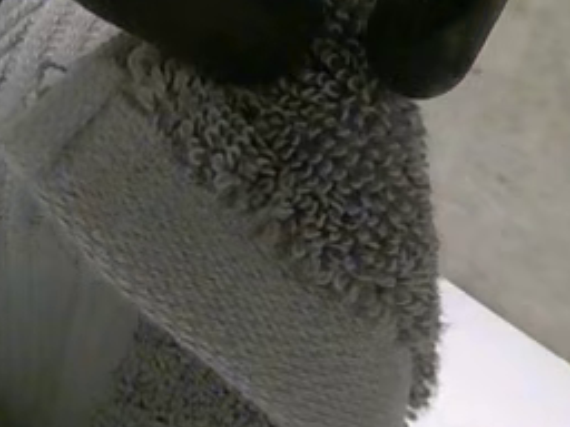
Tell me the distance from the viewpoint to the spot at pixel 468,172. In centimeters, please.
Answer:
61.2 cm
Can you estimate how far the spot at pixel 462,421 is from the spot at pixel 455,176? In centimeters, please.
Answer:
20.1 cm
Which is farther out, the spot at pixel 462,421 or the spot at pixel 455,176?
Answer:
the spot at pixel 455,176
